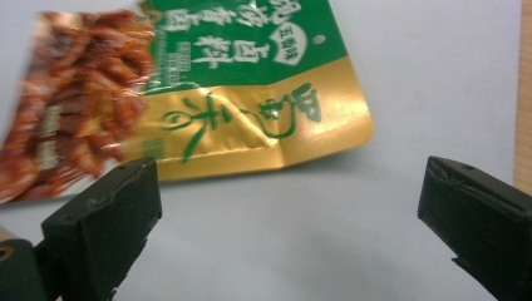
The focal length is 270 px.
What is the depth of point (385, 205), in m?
0.15
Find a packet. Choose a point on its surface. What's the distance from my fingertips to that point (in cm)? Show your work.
Where the fingertips would meet: at (287, 166), depth ≈ 11.2 cm
Packet: at (211, 87), depth ≈ 17.8 cm
Ahead = object depth - fingertip depth = 17.8 - 11.2 = 6.6 cm
Right of the fingertips ≈ -4.4 cm
Down from the fingertips ≈ -4.8 cm
Straight-line distance = √(ahead² + right² + down²) = √(6.6² + (-4.4)² + (-4.8)²) = 9.3 cm
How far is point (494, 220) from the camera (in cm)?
6.4
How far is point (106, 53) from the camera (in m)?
0.20
